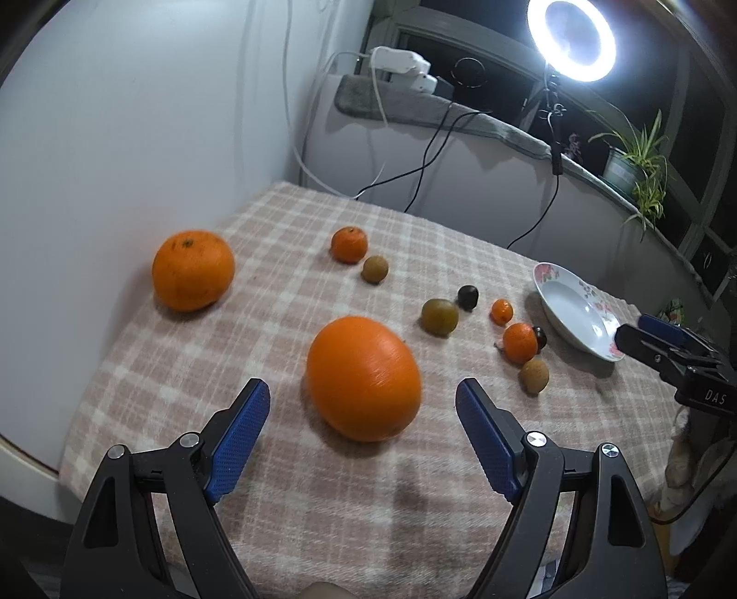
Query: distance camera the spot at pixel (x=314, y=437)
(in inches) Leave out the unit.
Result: 6
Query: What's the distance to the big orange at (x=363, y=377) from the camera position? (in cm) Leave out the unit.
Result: 14
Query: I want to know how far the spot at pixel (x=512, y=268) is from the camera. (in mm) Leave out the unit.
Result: 380
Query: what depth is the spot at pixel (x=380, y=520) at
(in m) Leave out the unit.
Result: 0.13
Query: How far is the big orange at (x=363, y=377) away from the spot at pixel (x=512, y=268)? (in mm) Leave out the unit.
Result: 343
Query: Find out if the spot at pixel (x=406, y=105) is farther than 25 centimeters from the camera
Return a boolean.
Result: true
